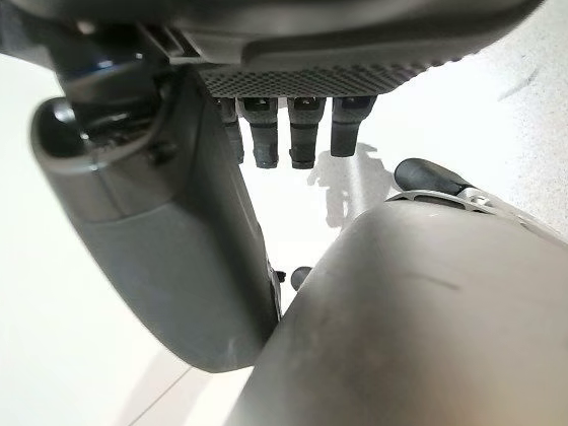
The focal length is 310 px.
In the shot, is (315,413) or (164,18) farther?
(315,413)

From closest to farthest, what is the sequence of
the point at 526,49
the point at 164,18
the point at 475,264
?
the point at 164,18, the point at 475,264, the point at 526,49

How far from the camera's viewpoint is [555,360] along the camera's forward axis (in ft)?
0.24

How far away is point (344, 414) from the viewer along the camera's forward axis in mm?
73

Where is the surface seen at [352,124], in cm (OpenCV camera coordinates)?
(3.8, -5.0, 17.4)

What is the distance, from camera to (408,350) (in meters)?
0.07

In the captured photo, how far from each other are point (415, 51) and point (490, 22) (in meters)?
0.01

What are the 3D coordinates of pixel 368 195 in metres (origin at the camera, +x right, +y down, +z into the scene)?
(0.162, -0.035, 0.600)

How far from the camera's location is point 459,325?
0.08 m

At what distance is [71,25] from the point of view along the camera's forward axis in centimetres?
4.8

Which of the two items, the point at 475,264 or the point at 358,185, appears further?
the point at 358,185

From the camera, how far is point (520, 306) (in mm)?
83

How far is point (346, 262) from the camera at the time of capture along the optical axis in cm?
10.3

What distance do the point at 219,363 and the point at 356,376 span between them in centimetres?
4.2

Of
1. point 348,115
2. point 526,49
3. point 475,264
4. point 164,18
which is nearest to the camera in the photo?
point 164,18

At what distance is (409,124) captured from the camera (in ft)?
1.94

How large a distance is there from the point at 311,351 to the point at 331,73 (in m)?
0.07

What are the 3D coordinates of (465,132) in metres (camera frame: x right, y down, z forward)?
(0.332, -0.148, 0.580)

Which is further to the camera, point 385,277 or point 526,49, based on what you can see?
point 526,49

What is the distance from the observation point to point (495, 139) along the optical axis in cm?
57.5

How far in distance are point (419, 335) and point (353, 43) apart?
69 mm

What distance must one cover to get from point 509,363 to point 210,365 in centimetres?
7.8
